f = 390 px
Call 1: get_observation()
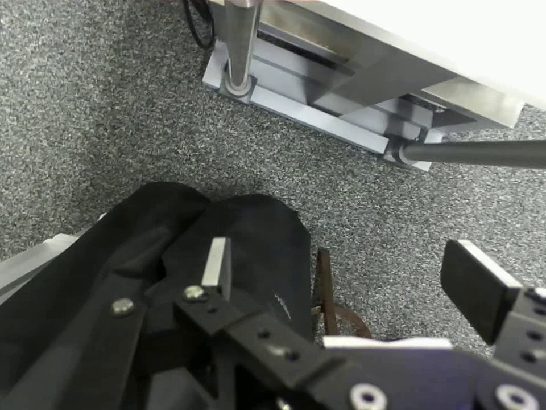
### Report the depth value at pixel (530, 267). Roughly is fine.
116 cm.

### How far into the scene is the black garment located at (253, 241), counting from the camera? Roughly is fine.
53 cm.

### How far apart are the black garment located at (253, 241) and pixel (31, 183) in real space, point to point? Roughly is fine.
76 cm.

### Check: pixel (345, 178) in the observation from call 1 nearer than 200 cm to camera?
Yes.

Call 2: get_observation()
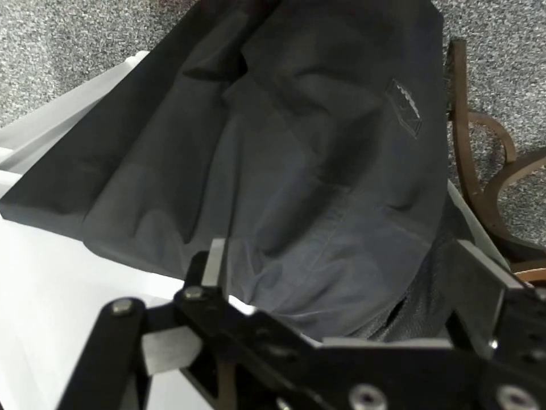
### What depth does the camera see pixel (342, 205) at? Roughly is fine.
27 cm.

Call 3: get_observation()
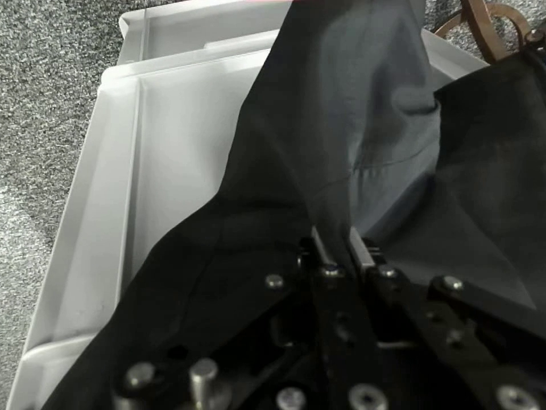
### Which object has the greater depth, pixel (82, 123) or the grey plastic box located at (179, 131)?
Pixel (82, 123).

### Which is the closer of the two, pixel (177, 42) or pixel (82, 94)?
Pixel (177, 42).

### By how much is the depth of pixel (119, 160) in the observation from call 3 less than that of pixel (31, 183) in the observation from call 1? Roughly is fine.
67 cm.

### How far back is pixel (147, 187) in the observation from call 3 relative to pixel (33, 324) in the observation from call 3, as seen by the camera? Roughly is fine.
9 cm.

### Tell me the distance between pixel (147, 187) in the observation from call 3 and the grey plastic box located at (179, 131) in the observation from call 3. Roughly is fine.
9 cm.

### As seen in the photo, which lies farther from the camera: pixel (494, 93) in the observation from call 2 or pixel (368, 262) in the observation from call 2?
Pixel (494, 93) in the observation from call 2.

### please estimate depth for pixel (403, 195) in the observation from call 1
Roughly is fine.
109 cm.

